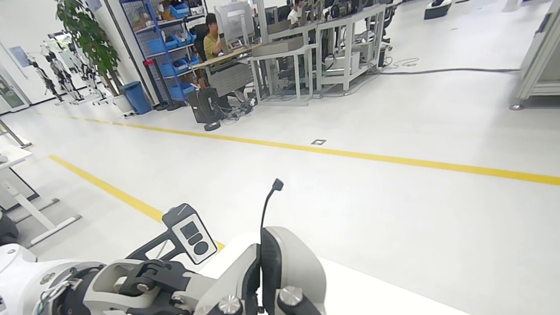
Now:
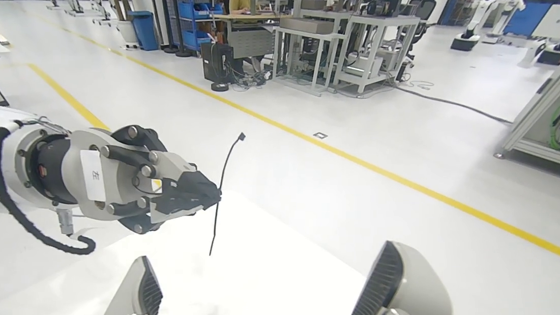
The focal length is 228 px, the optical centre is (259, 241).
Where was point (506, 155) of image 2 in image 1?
[525, 104]
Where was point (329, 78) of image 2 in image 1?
[311, 86]
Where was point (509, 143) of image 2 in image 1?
[524, 91]
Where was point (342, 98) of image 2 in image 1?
[330, 100]
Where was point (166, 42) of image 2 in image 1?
[156, 102]
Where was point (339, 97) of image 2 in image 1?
[326, 100]
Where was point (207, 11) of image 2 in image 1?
[186, 65]
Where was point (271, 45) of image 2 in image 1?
[249, 74]
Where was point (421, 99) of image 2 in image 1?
[411, 77]
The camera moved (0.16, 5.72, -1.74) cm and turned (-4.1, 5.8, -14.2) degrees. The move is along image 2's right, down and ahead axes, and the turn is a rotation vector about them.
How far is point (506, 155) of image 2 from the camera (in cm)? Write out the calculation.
In image 1: (525, 104)
Lens distortion: small
Without the rotation = (525, 104) rotated by (4.1, -5.8, 14.2) degrees = (508, 160)
Parallax in y = 160 − 155 = 5 px, too small to triangulate
Depth ≈ 226.1 cm
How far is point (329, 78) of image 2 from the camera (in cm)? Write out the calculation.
In image 1: (311, 86)
Lens distortion: small
Without the rotation = (311, 86) rotated by (4.1, -5.8, 14.2) degrees = (328, 81)
Parallax in y = 81 − 78 = 3 px, too small to triangulate
Depth ≈ 332.5 cm
